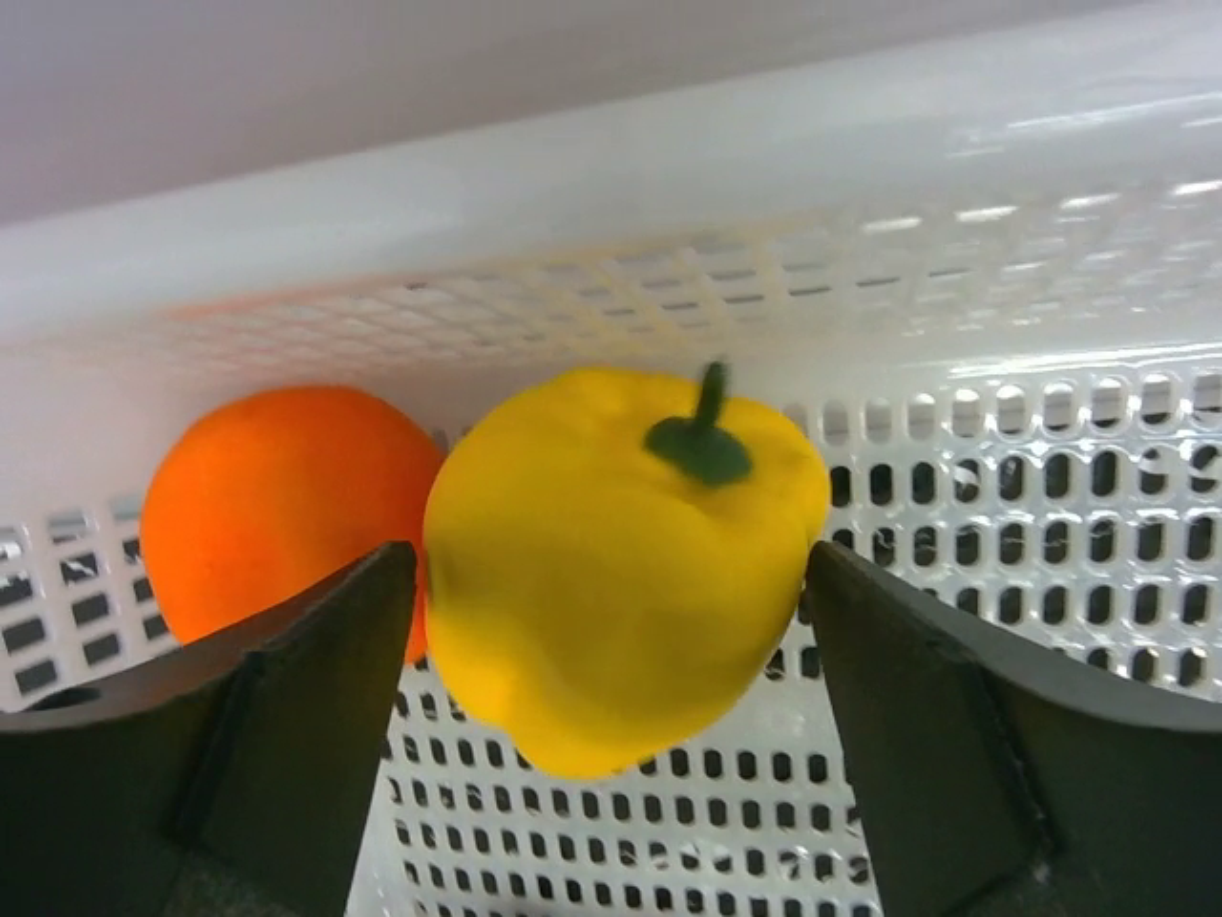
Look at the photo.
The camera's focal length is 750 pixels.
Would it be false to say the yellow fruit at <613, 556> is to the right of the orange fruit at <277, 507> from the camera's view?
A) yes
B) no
B

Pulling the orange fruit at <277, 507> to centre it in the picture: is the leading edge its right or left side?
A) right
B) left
A

